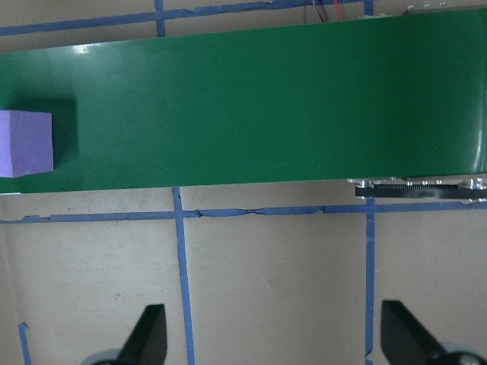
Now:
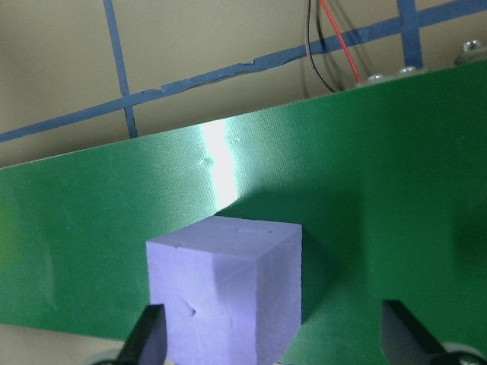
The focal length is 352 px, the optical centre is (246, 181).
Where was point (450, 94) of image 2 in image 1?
[401, 28]
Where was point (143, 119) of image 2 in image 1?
[172, 30]
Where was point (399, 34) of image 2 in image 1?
[362, 2]
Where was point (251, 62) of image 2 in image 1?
[270, 2]
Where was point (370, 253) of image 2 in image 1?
[355, 109]
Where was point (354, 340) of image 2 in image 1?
[341, 159]
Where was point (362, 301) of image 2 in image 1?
[348, 137]
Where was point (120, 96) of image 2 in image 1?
[154, 10]
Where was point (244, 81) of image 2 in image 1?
[263, 14]
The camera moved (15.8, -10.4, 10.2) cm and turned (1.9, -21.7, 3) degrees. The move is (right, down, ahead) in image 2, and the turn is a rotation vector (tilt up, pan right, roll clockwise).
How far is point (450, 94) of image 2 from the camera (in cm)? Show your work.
Same point in image 1: (401, 28)
Lens distortion: small
With the camera's turn undone = (401, 28) rotated by (-1.9, 21.7, -3) degrees = (587, -15)
Disparity in x = 587 − 450 = 137 px
Pixels from centre = 587 − 246 = 341 px
Depth = (focal length × move right − pixels from centre × move ahead) / disparity = (352 × 15.8 − 341 × 10.2) / 137 = (5561.6 − 3478.2) / 137 = 2083.4 / 137 = 15.2 cm
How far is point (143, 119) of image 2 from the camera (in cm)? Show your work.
Same point in image 1: (172, 30)
Lens distortion: small
With the camera's turn undone = (172, 30) rotated by (-1.9, 21.7, -3) degrees = (300, 46)
Disparity in x = 300 − 143 = 157 px
Pixels from centre = 300 − 246 = 54 px
Depth = (focal length × move right − pixels from centre × move ahead) / disparity = (352 × 15.8 − 54 × 10.2) / 157 = (5561.6 − 550.8) / 157 = 5010.8 / 157 = 31.9 cm
